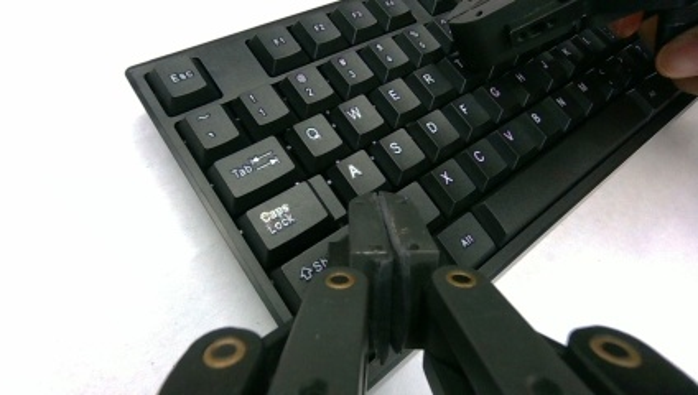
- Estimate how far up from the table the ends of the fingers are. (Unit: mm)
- 21 millimeters.
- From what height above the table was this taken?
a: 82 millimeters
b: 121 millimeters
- b
